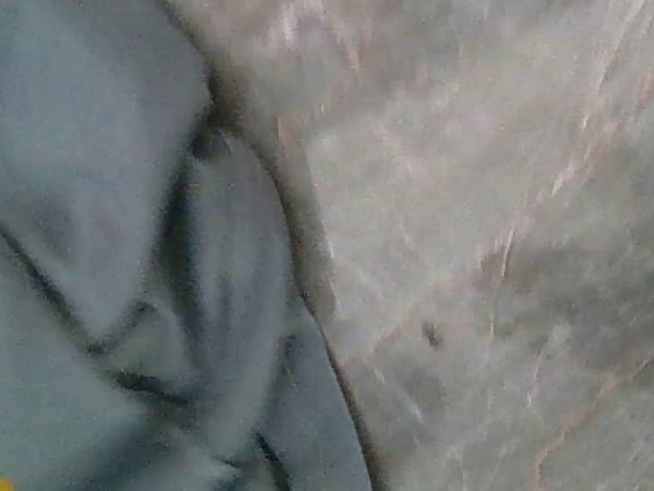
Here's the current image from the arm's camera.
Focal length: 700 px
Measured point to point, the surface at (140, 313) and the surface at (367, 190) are 2.9 inches apart.
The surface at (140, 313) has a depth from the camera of 7.6 inches.
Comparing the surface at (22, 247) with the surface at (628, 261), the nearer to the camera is the surface at (628, 261).
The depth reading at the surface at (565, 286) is 7.1 inches.
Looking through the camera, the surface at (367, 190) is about 8.0 inches away.
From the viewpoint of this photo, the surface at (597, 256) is 6.9 inches away.
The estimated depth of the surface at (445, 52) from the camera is 7.4 inches.
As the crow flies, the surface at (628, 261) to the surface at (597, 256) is 0.3 inches.
